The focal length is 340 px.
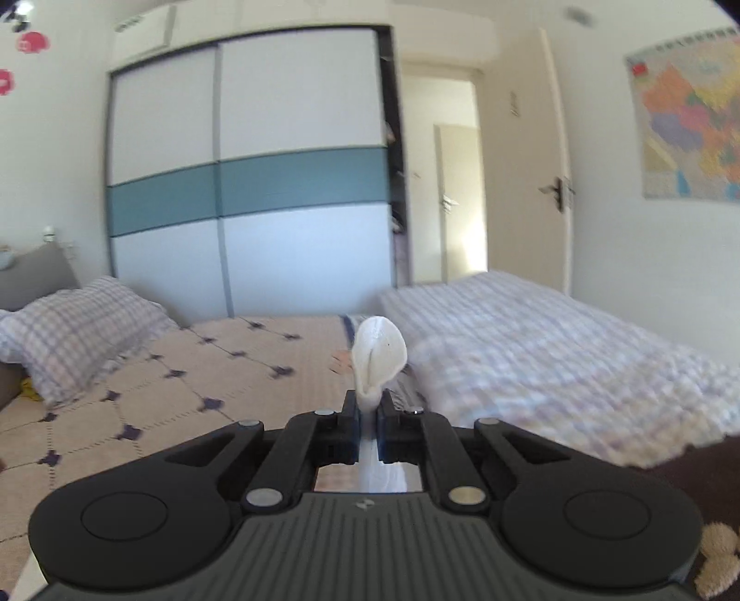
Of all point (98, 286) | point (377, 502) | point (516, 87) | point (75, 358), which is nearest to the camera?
point (377, 502)

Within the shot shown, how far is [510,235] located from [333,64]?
1.565 m

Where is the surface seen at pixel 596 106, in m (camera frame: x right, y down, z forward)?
(1.195, -1.067, 1.222)

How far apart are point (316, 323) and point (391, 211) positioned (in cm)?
80.1

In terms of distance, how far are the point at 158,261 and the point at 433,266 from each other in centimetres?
273.3

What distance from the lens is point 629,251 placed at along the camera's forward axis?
126.5cm

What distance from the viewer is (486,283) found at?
3.903 feet

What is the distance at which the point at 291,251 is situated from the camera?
169.3 centimetres

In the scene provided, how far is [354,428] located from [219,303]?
1797 mm

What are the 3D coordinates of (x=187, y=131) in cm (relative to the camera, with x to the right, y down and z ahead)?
(-95.1, -98.3, 148.6)

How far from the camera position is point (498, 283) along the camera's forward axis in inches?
46.19

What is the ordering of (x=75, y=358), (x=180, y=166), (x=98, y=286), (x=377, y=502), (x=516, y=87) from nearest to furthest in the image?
(x=377, y=502) → (x=75, y=358) → (x=98, y=286) → (x=180, y=166) → (x=516, y=87)

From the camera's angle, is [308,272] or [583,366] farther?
[308,272]

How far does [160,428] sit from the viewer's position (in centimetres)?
58.1

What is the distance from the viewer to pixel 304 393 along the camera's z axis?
28.52 inches

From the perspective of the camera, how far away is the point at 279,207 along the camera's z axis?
5.366ft

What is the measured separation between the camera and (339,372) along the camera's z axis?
81.4 centimetres

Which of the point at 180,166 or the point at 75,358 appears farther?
the point at 180,166

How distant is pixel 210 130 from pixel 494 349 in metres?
1.717

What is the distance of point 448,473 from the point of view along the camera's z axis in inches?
2.54

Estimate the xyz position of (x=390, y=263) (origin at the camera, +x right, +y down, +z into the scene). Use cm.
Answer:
(13.5, -26.0, 176.1)

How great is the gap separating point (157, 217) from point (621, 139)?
242.4 cm

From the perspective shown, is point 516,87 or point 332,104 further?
point 516,87
